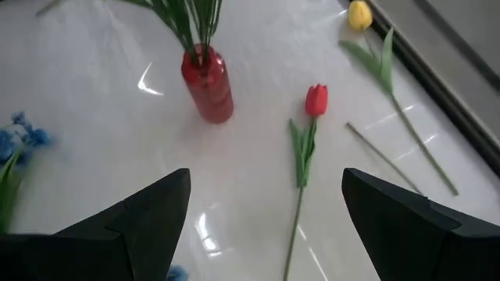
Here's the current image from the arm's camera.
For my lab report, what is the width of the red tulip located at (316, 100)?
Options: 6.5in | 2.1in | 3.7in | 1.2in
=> 1.2in
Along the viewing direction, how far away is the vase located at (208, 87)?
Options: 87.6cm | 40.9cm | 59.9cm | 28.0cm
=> 28.0cm
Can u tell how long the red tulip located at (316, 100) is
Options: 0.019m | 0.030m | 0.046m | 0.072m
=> 0.046m
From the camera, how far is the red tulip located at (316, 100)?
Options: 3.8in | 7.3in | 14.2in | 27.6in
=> 14.2in
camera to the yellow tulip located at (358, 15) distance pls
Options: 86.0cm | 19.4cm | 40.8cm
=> 40.8cm
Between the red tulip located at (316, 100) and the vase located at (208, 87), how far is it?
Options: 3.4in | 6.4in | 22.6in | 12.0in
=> 6.4in
